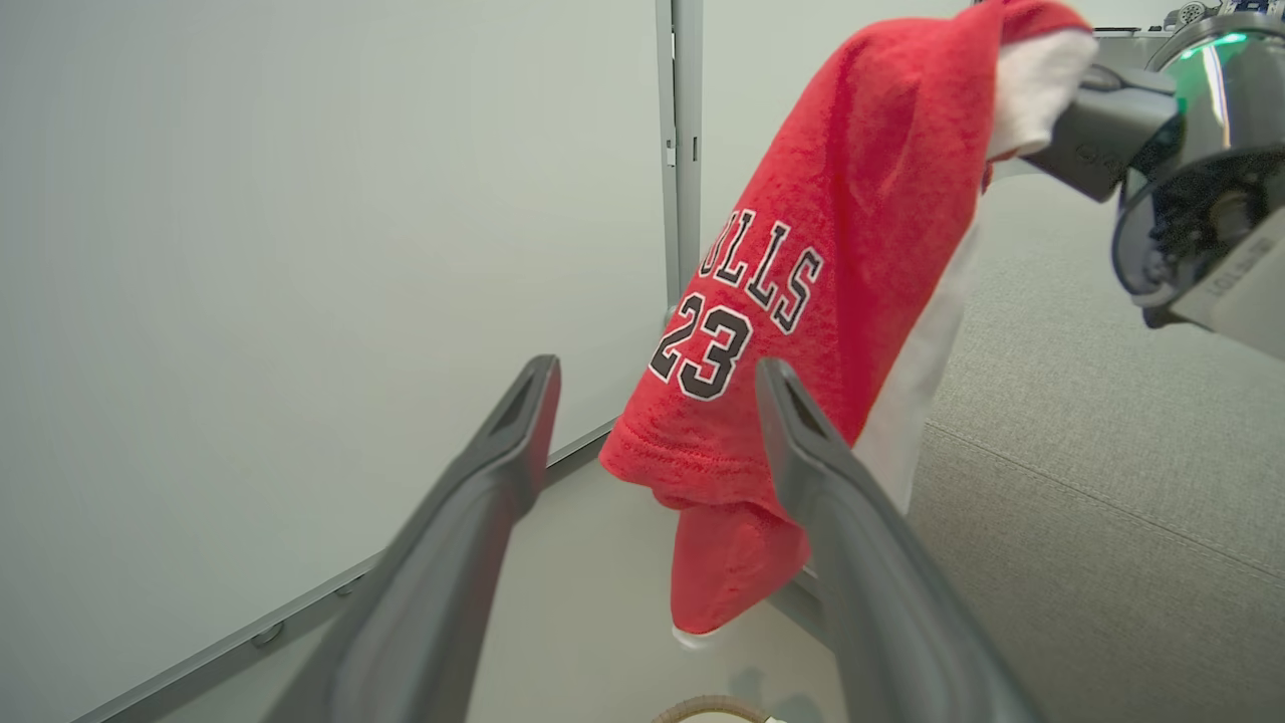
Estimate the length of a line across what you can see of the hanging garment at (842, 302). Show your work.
Real size ≈ 7.7 cm
Endpoints: (717, 238), (947, 357)
Size in pixels = √((947 - 717)² + (357 - 238)²) = 259 px
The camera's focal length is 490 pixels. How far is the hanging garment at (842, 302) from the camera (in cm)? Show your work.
Depth = focal length × real size / size in pixels = 490 × 7.7 / 259 = 14.6 cm
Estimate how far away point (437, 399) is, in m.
0.60
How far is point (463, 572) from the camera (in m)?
0.06
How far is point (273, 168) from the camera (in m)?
0.42
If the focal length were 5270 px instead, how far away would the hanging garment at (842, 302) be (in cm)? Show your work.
Depth = focal length × real size / size in pixels = 5270 × 7.7 / 259 = 156.7 cm
